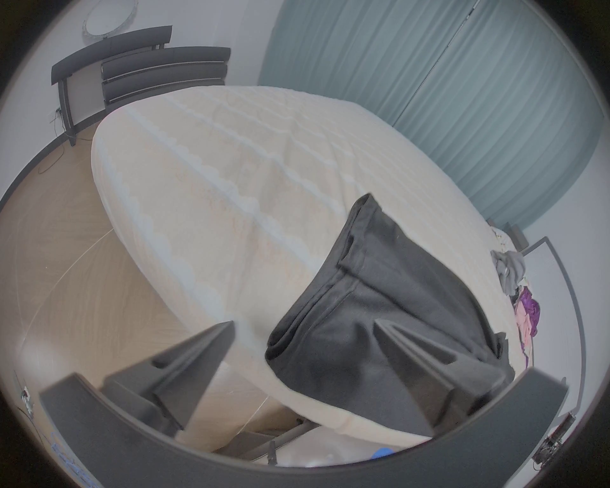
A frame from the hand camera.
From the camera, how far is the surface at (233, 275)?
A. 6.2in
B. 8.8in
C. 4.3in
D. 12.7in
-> C
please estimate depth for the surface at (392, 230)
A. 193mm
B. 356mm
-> A
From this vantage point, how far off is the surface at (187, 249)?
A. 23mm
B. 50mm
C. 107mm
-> C
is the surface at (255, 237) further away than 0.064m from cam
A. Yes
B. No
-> A
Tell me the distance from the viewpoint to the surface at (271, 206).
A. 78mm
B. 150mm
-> B
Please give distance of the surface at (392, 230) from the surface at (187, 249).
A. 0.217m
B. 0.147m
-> A
